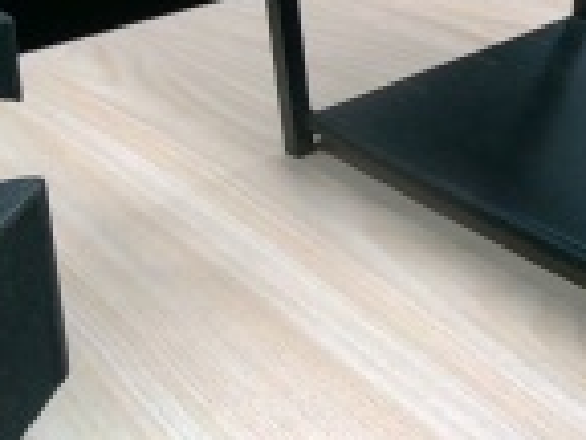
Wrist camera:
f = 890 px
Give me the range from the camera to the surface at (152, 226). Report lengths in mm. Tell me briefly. The surface at (152, 226) has a depth from the camera of 319 mm.
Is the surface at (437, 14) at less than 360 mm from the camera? No.
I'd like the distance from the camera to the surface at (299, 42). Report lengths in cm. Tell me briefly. The range from the camera to the surface at (299, 42) is 32.5 cm.
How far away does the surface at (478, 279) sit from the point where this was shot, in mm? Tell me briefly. In this image, the depth of the surface at (478, 279) is roughly 274 mm.
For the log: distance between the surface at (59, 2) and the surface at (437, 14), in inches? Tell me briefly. The straight-line distance between the surface at (59, 2) and the surface at (437, 14) is 36.5 in.
